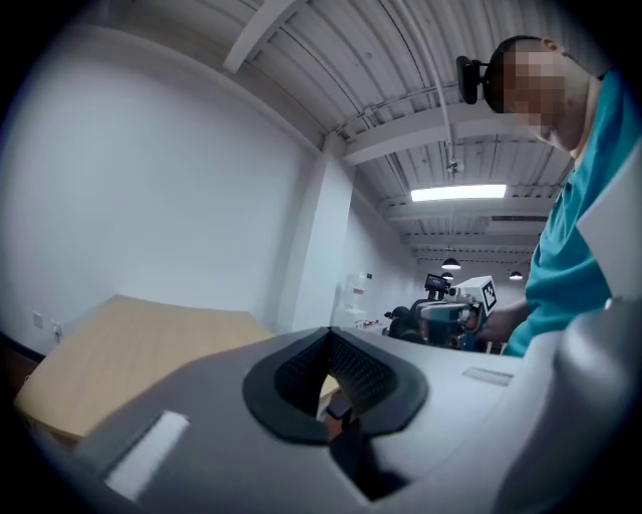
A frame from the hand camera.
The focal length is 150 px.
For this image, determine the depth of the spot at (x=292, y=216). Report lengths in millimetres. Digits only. 1450
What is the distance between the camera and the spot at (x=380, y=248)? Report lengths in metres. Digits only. 3.081
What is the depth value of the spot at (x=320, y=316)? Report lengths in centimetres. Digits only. 146.0
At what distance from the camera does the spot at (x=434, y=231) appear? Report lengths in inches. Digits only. 146.5
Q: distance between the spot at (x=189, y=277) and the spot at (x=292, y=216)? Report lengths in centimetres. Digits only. 102.6
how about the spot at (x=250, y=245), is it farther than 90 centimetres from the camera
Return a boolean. True
